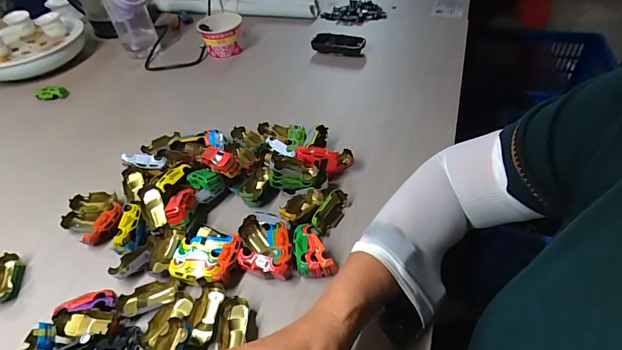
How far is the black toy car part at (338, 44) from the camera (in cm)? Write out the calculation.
Edge pixels: (310, 41), (364, 47)
True size ~ 11.0 cm
Apparent size = sqrt((364 - 310)**2 + (47 - 41)**2) = 54 px
Focal length ~ 370 px
Depth = focal length * true size / apparent size = 370 * 11.0 / 54 = 75.4 cm
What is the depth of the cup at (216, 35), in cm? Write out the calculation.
Edge pixels: (220, 12), (219, 58)
True size ~ 10.1 cm
Apparent size = sqrt((220 - 219)**2 + (58 - 12)**2) = 46 px
Depth = focal length * true size / apparent size = 370 * 10.1 / 46 = 81.2 cm
